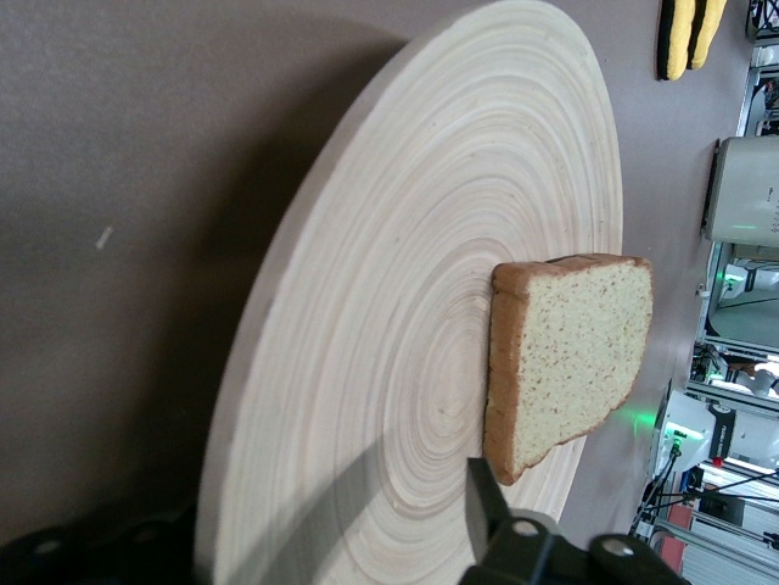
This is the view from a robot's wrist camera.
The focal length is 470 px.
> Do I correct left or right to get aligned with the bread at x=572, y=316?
I'd say right.
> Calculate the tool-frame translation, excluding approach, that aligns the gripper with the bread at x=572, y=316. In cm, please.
Move 10.6cm right and 4.5cm up.
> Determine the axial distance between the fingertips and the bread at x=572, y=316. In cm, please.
Something like 9.1cm.
